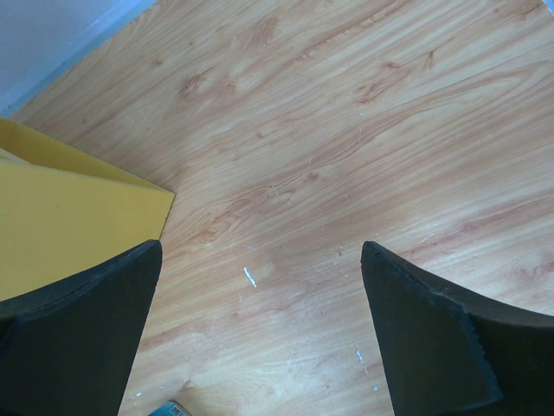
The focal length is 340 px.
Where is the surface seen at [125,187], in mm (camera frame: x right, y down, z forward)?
(-157, -19, 352)

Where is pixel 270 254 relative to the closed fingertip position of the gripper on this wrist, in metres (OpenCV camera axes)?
(0.002, 0.035, 0.233)

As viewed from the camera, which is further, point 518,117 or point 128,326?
point 518,117

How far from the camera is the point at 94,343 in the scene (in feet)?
0.317

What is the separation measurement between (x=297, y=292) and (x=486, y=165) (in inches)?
8.89

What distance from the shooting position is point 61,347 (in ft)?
0.269

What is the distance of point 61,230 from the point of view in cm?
30.4

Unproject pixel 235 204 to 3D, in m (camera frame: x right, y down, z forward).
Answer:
(-0.047, -0.001, 0.403)

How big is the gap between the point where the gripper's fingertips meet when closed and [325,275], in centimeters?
22.4

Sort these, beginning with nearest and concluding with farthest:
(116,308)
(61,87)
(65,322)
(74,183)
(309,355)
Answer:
(65,322), (116,308), (74,183), (309,355), (61,87)

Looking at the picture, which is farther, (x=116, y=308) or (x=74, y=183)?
(x=74, y=183)

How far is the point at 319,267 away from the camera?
0.361 metres

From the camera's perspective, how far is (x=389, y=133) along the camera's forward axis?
348 mm

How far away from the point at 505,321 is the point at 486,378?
0.011 meters

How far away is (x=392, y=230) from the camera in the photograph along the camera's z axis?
1.108ft

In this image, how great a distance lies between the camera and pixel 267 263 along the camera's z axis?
382 millimetres

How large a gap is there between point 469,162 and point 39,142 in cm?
57.8

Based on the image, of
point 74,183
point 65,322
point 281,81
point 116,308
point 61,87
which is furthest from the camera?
point 61,87

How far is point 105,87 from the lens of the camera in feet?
1.633

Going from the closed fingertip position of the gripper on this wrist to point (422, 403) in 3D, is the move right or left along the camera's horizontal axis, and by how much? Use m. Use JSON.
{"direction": "right", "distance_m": 0.046}

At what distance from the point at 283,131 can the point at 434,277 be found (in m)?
0.311

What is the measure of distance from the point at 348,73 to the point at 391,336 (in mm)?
321

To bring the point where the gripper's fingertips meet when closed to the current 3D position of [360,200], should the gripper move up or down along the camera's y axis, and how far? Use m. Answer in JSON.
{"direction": "up", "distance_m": 0.025}

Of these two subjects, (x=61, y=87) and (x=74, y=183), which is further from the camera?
(x=61, y=87)

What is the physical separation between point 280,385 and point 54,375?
1.079 feet

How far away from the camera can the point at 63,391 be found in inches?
3.28

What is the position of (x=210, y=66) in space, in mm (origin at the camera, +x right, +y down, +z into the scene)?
(-83, -180, 434)
